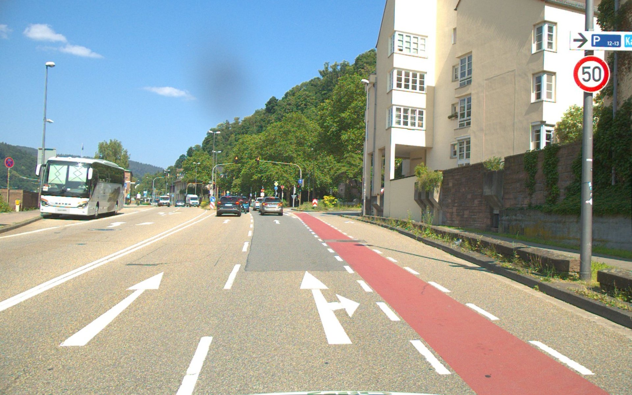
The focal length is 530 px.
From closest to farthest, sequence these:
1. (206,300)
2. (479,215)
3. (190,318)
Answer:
1. (190,318)
2. (206,300)
3. (479,215)

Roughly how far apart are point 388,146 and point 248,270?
1207 inches

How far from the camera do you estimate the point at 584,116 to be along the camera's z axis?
2918 cm

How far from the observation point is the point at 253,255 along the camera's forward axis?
1358 centimetres

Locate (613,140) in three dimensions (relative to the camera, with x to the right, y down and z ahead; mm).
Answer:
(8688, -1527, 15805)

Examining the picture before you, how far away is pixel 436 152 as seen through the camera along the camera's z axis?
40.6 metres

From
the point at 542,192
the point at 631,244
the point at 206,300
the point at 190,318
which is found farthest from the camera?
the point at 542,192

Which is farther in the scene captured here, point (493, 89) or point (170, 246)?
point (493, 89)

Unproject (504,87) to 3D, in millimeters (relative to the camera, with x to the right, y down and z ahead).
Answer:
(11047, -6168, 32056)

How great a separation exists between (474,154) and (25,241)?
87.3ft

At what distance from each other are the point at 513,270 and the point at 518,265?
0.82 metres

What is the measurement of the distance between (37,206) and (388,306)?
1403 inches

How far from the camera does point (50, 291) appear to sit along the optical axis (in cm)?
838

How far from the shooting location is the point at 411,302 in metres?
7.78

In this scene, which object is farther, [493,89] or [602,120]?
[493,89]

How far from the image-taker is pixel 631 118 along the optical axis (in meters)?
15.6

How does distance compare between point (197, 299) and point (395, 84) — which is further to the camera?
point (395, 84)

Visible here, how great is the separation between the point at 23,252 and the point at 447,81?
32.4 meters

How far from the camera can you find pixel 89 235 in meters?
20.0

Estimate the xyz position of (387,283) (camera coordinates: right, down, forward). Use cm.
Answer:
(118, 151, 946)

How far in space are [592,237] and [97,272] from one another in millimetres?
13469

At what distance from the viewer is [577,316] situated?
6951 mm

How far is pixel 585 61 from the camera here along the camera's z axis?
8.86 meters
